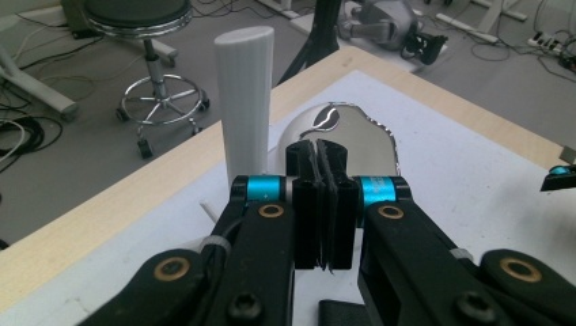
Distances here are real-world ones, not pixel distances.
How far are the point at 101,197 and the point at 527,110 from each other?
2115mm

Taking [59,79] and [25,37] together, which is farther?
[25,37]

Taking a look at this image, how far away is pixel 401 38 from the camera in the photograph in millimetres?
1788

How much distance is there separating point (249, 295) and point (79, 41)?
2.096 m

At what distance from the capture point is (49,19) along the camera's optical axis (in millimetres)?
1748

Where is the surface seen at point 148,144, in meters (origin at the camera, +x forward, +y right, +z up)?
(1.166, -0.553, 0.073)

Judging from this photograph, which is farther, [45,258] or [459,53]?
[459,53]

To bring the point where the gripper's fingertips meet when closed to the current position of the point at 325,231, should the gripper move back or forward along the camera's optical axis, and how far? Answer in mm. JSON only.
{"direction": "back", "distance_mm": 26}

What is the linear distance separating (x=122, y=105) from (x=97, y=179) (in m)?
0.342

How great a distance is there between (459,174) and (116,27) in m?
0.933

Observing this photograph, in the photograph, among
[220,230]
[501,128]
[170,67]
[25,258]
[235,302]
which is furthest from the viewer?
[170,67]

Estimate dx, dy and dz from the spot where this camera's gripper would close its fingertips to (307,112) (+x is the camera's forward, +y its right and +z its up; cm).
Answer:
(18.1, 1.0, 5.8)

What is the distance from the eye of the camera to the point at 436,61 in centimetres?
192.8

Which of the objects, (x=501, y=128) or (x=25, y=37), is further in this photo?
(x=25, y=37)

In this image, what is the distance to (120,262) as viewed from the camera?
0.290 meters

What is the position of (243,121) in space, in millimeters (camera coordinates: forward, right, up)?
(120, -18, 17)

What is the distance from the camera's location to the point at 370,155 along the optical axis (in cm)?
33.7

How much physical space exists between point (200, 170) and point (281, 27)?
187.4cm

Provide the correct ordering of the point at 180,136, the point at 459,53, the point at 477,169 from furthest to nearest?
the point at 459,53
the point at 180,136
the point at 477,169

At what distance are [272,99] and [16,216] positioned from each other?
1036mm

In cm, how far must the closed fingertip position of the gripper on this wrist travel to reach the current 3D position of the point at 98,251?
28.2

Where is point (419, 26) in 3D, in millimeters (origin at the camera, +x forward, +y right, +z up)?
(1839, 822, 858)

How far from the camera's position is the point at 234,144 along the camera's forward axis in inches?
5.14

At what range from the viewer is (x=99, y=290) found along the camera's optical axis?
27.3 cm

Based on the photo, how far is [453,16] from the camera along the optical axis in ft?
7.810

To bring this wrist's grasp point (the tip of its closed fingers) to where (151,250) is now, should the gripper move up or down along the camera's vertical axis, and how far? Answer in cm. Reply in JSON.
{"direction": "down", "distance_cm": 8.2}

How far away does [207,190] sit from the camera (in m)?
0.355
